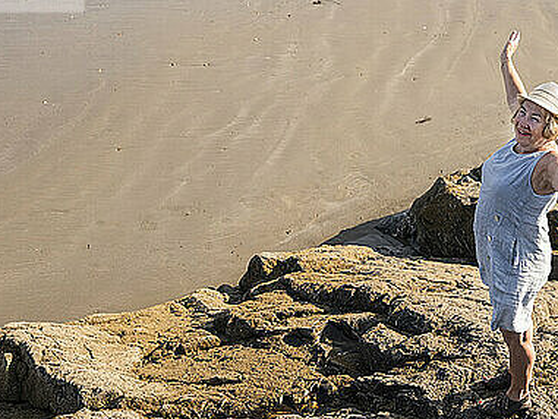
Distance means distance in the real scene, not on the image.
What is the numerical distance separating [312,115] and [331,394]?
5143 millimetres

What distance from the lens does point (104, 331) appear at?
15.5 ft

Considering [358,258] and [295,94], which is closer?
[358,258]

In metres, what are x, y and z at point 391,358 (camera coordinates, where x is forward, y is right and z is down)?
(3.83, 0.49, 0.65)

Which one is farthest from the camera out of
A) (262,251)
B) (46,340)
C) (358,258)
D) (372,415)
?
(262,251)

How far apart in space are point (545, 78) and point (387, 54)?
5.62ft

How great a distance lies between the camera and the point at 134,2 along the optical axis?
36.0 ft

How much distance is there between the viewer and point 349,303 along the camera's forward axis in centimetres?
453

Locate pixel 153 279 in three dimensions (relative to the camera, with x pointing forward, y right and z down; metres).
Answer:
(6.52, -0.93, 0.52)

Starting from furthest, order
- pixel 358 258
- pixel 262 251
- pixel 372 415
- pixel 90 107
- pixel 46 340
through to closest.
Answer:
pixel 90 107 > pixel 262 251 > pixel 358 258 > pixel 46 340 > pixel 372 415

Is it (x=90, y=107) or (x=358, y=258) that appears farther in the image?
(x=90, y=107)

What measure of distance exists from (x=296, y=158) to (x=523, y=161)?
4764 mm

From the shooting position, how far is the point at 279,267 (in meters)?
5.53

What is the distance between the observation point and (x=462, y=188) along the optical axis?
19.1ft

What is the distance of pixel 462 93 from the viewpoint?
28.8 ft

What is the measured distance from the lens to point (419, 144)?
8.01 meters

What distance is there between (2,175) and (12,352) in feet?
12.5

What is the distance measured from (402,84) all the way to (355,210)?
7.63ft

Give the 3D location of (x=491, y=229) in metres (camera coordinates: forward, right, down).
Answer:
(3.34, 0.82, 0.08)

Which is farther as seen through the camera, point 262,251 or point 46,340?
point 262,251

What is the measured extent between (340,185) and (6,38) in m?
5.00

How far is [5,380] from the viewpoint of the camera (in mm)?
4264

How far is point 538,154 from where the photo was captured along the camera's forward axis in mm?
3141
